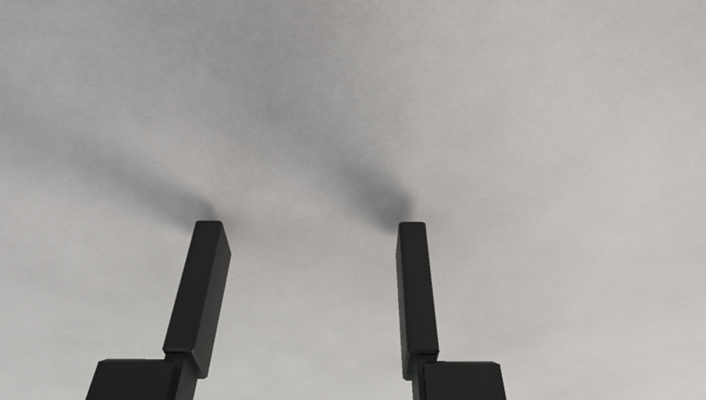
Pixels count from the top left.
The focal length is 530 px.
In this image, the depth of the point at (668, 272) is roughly 14cm.
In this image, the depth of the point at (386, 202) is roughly 12cm.
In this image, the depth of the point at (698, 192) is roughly 12cm.
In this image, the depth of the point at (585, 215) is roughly 12cm.
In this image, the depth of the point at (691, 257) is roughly 14cm.
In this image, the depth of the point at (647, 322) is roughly 17cm.
